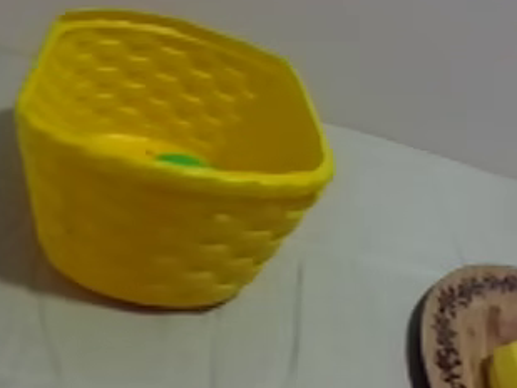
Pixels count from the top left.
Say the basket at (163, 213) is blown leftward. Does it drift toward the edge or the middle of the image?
The edge

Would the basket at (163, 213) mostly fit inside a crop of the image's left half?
Yes

